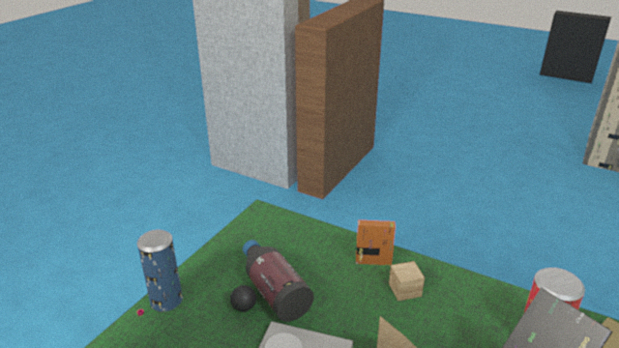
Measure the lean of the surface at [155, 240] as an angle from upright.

90 deg

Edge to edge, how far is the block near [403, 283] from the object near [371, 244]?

1.7 inches

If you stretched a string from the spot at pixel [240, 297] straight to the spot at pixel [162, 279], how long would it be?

4.9 inches

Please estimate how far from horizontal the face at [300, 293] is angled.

89 deg

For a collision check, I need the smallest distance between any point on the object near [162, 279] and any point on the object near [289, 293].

4.3 inches

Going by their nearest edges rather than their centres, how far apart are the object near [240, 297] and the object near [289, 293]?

0.3 inches

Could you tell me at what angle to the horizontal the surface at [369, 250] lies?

90 deg

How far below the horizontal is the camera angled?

31 deg

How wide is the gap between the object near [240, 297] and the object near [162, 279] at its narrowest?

3.3 inches

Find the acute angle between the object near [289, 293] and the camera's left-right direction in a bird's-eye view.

59 deg

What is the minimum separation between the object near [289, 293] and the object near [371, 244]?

5.0 inches

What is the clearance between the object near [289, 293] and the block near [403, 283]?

5.6 inches

